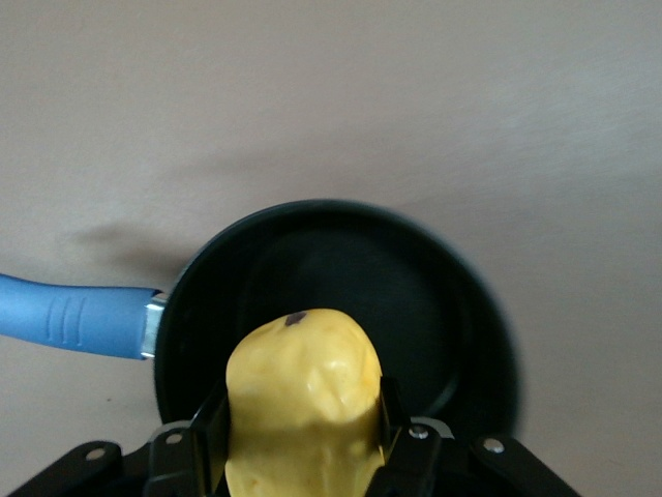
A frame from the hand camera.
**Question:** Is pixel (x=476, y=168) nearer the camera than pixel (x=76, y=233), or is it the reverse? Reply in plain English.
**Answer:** Comparing pixel (x=476, y=168) and pixel (x=76, y=233), the smaller distance from the camera belongs to pixel (x=476, y=168).

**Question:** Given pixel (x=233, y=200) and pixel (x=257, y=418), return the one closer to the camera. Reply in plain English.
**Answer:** Depth-wise, of pixel (x=233, y=200) and pixel (x=257, y=418), the nearer is pixel (x=257, y=418).

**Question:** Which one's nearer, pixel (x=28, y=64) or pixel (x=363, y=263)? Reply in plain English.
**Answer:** Depth-wise, of pixel (x=28, y=64) and pixel (x=363, y=263), the nearer is pixel (x=363, y=263).

